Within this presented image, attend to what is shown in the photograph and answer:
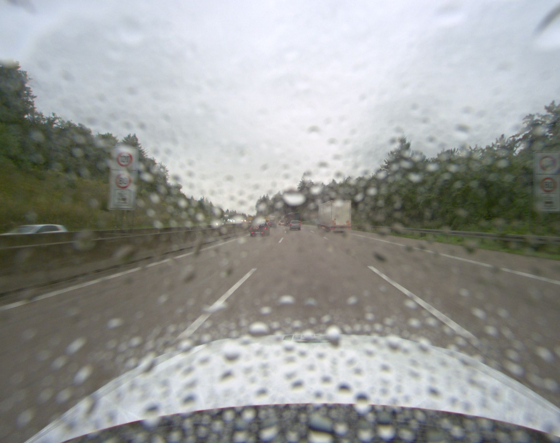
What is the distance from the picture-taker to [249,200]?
28.9 metres

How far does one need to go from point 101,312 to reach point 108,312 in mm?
104

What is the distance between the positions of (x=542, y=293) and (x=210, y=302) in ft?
21.7

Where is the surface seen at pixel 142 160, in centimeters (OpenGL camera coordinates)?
(-600, 268, -1394)

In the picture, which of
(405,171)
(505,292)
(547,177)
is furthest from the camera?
(405,171)

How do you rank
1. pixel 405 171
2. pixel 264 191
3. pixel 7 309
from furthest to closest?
1. pixel 405 171
2. pixel 264 191
3. pixel 7 309

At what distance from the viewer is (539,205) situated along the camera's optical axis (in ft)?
43.6

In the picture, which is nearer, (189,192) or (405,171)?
(189,192)

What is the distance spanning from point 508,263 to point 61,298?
1247cm

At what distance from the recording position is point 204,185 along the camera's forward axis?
1549cm

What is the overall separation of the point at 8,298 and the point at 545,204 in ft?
63.9

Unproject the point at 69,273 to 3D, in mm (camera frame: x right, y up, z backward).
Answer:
(-5846, -1441, -9054)

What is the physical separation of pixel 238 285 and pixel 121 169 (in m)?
10.2

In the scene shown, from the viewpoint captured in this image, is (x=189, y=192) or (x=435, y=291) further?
(x=189, y=192)

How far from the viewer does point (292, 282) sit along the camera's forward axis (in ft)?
25.4

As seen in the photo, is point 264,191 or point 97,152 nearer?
point 97,152

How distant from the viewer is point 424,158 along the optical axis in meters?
54.0

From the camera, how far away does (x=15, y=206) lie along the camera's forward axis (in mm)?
36651

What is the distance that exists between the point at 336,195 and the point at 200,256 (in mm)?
24525

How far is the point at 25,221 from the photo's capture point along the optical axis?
35.7 meters

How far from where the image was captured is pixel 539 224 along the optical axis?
58.8 ft

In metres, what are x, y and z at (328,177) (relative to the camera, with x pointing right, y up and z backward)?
(5.93, 5.25, -35.85)

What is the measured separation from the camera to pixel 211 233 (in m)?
23.6
